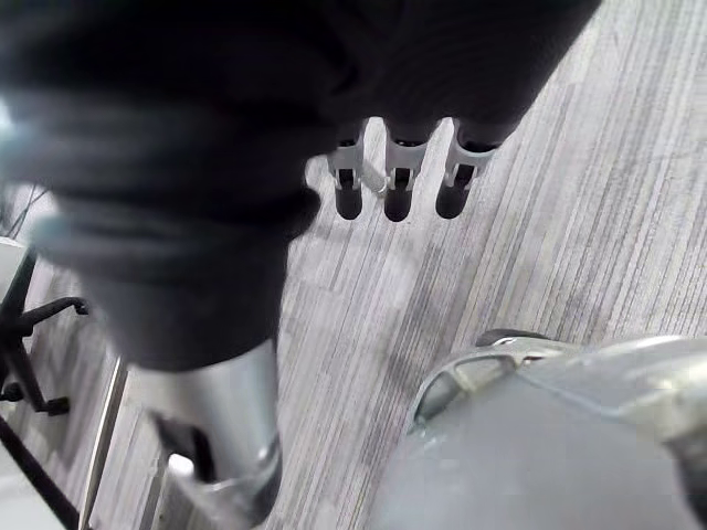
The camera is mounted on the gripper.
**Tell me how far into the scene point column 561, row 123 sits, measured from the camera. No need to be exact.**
Around 56 cm.

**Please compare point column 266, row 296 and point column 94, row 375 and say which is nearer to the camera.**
Point column 266, row 296.

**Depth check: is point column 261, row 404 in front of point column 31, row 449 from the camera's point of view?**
Yep.

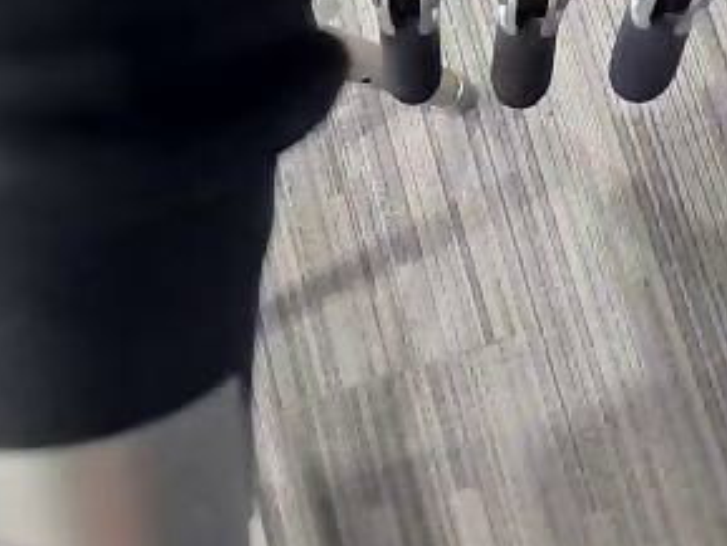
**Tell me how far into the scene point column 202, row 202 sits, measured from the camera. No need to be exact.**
Around 6 cm.

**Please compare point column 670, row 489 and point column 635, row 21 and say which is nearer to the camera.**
Point column 635, row 21.

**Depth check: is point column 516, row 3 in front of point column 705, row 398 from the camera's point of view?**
Yep.

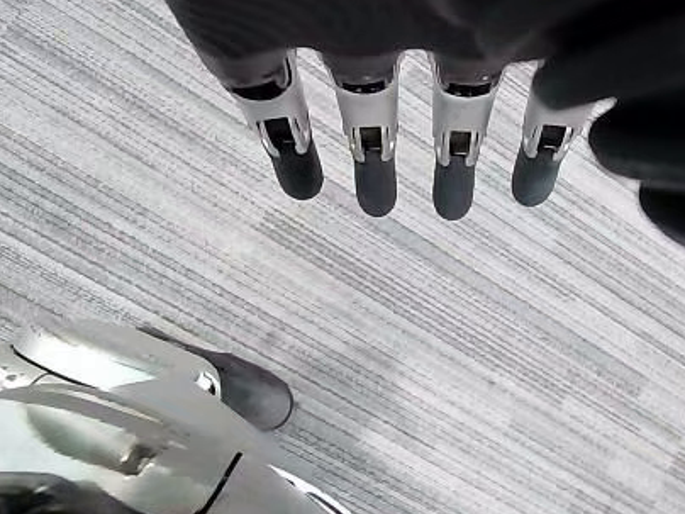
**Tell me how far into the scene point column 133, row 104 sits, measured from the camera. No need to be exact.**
Around 62 cm.

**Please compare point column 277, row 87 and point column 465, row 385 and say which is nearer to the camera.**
Point column 277, row 87.

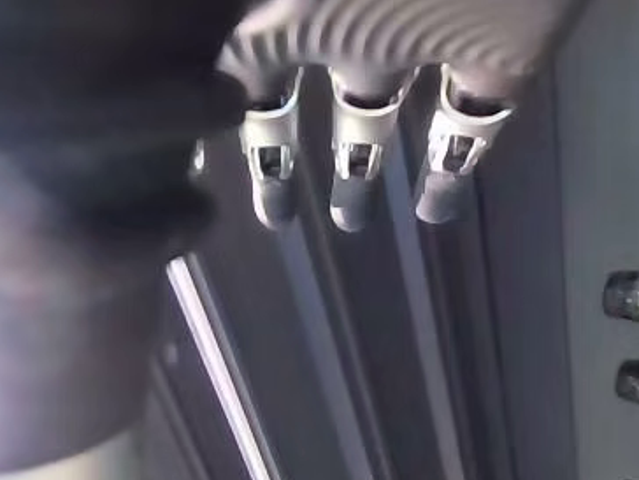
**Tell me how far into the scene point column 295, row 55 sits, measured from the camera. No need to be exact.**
Around 9 cm.

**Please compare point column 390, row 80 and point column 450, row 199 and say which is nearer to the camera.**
Point column 390, row 80.

